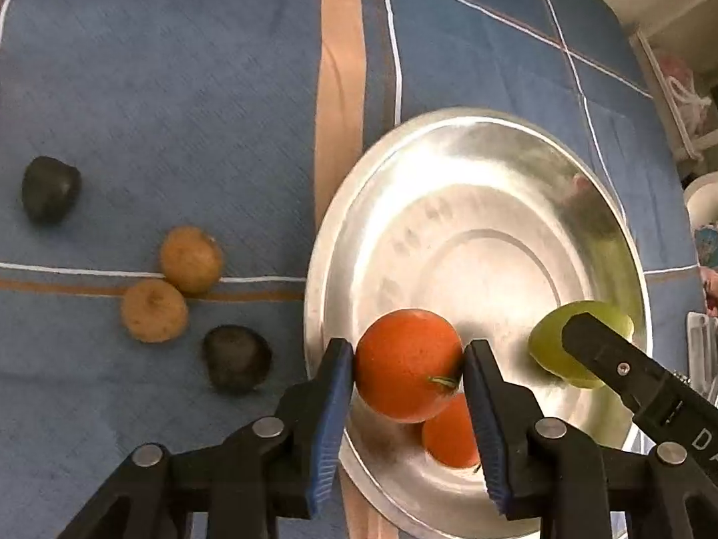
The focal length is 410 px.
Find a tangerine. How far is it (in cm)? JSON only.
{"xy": [410, 354], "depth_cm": 11.7}
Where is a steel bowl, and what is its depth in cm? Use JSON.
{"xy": [469, 216], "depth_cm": 23.2}
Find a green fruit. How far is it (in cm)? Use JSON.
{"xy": [547, 348], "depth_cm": 21.3}
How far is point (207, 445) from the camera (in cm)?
13.8
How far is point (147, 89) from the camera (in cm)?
15.8
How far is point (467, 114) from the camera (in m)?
0.206
